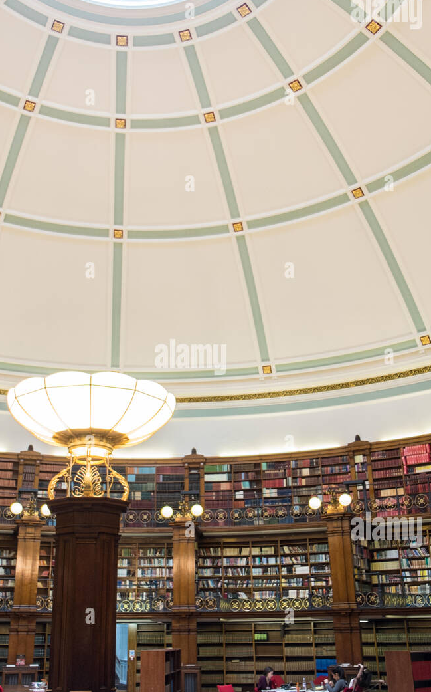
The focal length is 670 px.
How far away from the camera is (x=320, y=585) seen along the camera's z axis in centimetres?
1302

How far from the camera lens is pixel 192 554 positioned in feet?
41.3

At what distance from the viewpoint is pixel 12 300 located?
49.4 ft

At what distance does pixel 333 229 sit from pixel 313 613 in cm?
795

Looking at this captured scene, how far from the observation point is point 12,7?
41.2 ft

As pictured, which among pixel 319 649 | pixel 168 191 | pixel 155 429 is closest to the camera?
pixel 155 429

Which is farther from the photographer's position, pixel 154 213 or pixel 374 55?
pixel 154 213

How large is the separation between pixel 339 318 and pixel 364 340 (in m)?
0.74

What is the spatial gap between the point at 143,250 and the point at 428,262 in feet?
20.4

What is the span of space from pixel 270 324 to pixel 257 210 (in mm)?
2544

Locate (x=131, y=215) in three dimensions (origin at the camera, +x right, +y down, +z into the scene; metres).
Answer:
(-1.89, -2.91, 15.21)

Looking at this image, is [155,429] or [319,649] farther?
[319,649]

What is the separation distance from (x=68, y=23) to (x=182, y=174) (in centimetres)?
366

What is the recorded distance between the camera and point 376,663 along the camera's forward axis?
40.1ft

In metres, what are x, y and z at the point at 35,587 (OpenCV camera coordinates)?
(-3.46, 4.65, 12.59)

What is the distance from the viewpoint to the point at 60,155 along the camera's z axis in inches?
567

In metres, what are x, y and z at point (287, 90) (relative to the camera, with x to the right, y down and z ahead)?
(1.40, -5.01, 13.69)

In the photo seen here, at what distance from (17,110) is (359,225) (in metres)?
7.42

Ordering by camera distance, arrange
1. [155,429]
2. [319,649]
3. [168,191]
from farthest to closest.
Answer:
[168,191]
[319,649]
[155,429]

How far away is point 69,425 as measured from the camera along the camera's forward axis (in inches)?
204

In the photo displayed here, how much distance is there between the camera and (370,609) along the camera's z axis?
39.0ft

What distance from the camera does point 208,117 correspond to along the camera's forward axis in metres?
14.2

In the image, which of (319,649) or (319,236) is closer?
(319,649)
